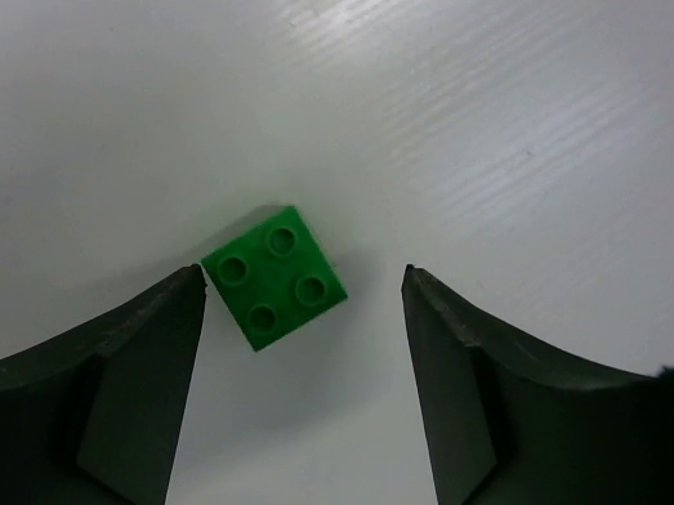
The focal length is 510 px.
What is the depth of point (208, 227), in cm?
15.9
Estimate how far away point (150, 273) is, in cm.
16.0
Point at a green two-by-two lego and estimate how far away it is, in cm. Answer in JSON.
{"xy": [275, 276], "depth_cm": 14.6}
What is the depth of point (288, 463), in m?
0.191
